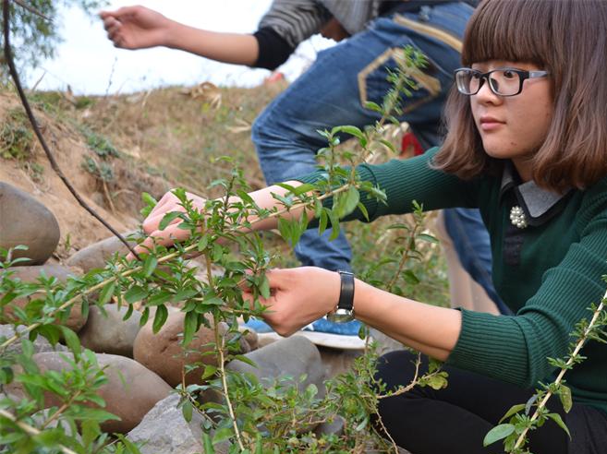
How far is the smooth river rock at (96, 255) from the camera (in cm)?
281.4
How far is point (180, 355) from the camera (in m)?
2.32
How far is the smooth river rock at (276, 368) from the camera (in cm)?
258.2
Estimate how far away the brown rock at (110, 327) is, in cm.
250.2
